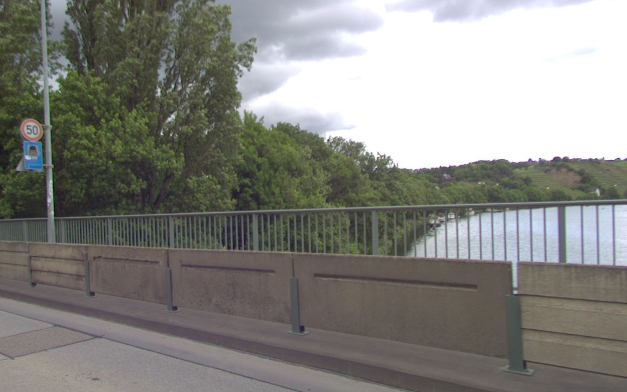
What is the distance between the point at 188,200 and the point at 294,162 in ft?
84.9

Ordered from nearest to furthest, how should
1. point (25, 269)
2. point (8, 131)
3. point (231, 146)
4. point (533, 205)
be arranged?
point (533, 205) → point (25, 269) → point (8, 131) → point (231, 146)

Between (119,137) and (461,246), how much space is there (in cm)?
2098

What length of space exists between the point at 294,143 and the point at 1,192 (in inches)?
1630

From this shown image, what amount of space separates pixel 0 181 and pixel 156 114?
9.12 m

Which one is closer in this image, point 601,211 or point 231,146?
point 601,211

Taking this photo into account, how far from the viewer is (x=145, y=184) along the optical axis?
27631 millimetres

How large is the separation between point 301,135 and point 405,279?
220 feet

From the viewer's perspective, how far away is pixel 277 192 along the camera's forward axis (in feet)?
149

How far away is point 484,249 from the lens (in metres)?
6.60

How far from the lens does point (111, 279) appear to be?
702 centimetres

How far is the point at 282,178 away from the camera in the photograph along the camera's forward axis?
50885mm

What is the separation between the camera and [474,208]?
655cm

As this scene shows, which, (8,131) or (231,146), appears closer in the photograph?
(8,131)

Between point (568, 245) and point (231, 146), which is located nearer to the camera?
point (568, 245)

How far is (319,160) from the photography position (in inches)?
2776

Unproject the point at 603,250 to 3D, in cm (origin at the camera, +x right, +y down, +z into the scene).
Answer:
(322, 60, 589)

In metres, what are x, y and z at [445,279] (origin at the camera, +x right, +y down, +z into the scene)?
(1.07, 0.67, 4.18)

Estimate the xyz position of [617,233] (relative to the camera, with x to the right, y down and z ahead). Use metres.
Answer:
(3.31, 0.41, 5.79)

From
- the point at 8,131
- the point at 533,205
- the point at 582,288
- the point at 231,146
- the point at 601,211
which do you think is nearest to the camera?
the point at 582,288

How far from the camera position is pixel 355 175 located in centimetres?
6629

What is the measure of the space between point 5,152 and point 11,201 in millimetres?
4097

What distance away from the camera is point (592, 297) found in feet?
11.9
